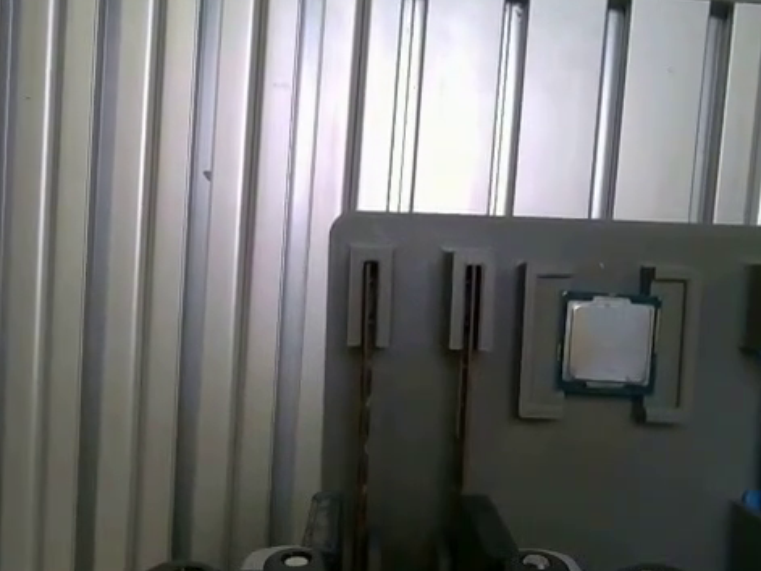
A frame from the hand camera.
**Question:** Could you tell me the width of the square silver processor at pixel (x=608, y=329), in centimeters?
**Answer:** Somewhere near 3.2 centimeters.

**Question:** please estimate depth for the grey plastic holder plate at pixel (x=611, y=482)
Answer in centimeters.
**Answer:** Estimated at 24.6 centimeters.

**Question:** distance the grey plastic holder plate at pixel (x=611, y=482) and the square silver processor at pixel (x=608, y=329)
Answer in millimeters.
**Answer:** Roughly 62 millimeters.

